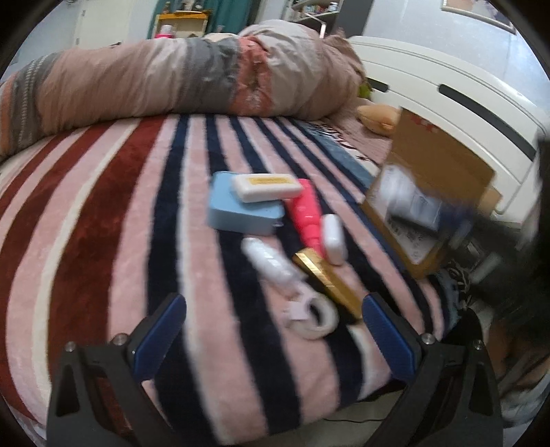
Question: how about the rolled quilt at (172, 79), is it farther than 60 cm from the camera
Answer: no

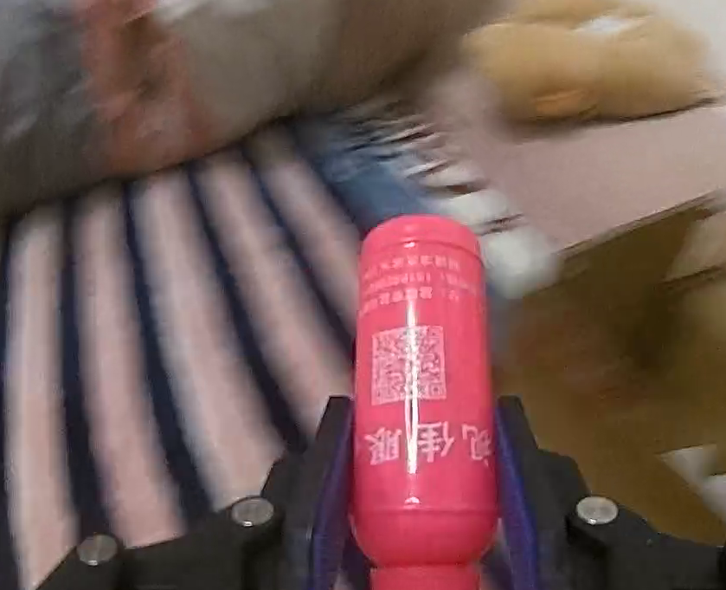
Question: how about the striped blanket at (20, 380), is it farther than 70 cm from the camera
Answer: no

